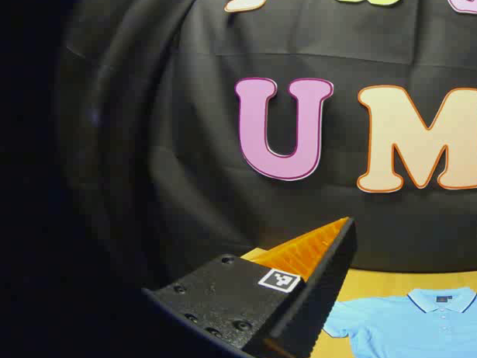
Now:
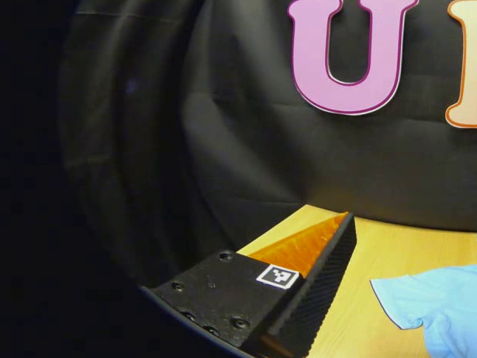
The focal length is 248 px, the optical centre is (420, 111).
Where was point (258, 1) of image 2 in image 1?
[212, 74]
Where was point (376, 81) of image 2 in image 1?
[303, 155]
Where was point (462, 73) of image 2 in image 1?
[369, 150]
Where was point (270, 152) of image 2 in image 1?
[224, 206]
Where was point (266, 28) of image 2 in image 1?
[218, 100]
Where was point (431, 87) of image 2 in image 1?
[346, 160]
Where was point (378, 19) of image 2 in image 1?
[303, 106]
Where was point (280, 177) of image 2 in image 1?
[233, 224]
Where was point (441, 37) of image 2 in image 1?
[353, 119]
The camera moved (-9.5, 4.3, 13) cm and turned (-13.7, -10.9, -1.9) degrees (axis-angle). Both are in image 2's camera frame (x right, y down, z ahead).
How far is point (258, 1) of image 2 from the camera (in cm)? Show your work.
Match in image 1: (212, 74)
Lens distortion: too large to triangulate
Depth: about 52.6 cm
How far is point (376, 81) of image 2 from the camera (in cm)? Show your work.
Match in image 1: (303, 155)
Lens distortion: too large to triangulate
Depth: about 50.2 cm
